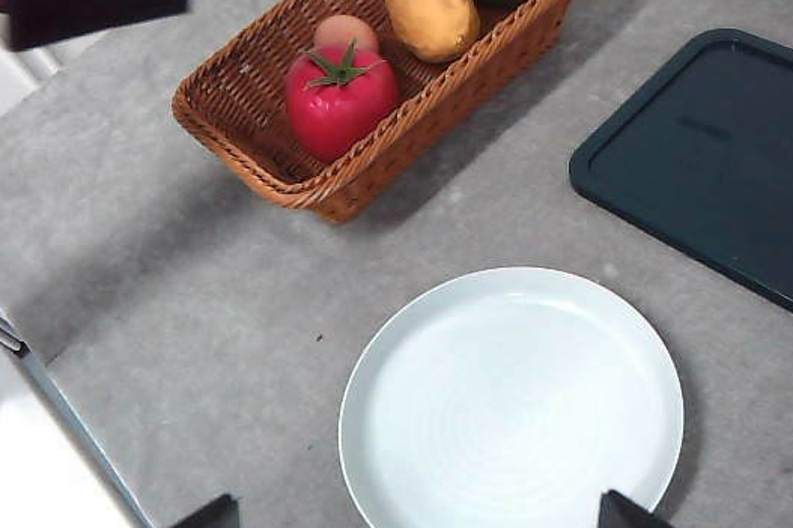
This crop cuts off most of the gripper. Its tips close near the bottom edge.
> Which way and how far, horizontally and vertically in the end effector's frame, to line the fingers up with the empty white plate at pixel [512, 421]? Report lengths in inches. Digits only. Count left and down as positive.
(-2.0, 3.9)
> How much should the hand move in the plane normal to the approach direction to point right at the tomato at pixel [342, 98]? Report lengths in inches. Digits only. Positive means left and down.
(2.1, -2.6)
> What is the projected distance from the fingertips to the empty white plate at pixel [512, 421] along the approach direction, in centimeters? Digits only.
23.1
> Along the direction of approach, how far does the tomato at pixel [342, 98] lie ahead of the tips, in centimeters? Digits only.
39.5
